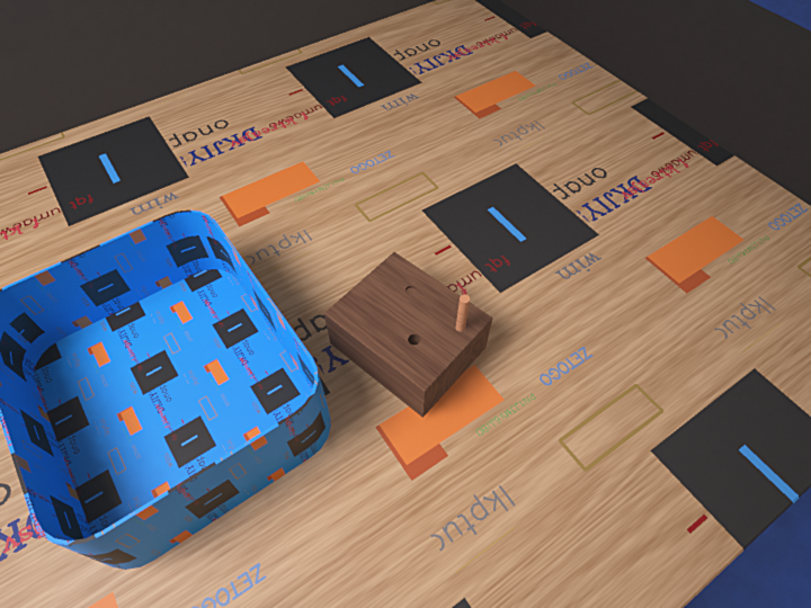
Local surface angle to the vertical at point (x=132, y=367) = 90°
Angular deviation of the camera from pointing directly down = 35°
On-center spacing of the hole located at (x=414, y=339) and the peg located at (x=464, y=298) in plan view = 47mm
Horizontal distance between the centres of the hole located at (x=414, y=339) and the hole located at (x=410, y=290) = 58mm
